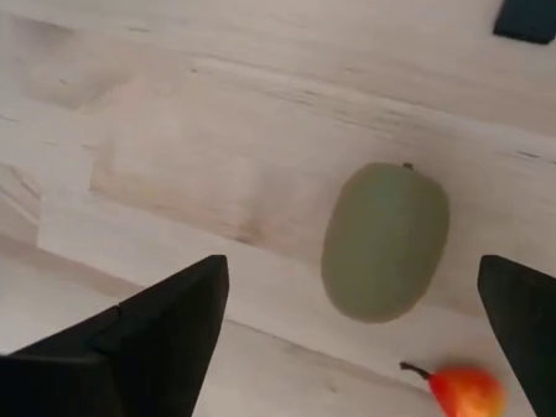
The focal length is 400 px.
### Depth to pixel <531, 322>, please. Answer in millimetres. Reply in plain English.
Looks like 80 millimeters.

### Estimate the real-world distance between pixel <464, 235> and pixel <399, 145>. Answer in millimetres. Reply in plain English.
Approximately 54 millimeters.

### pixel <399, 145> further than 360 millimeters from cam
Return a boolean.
false

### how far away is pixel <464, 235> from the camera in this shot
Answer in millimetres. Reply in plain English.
I'd estimate 184 millimeters.

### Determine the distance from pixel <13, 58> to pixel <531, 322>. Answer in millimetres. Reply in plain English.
About 305 millimeters, straight-line.

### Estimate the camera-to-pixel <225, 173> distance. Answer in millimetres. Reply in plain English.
Pixel <225, 173> sits about 223 millimeters away.

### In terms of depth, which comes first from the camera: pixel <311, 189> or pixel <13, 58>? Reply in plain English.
I'd say pixel <311, 189>.

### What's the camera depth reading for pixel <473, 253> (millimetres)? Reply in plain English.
Close to 184 millimeters.

